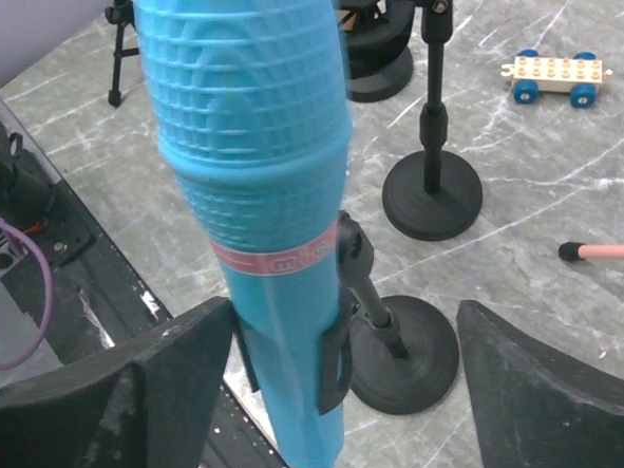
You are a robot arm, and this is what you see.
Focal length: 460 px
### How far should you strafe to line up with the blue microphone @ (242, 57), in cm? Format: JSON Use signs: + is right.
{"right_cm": -1.4}

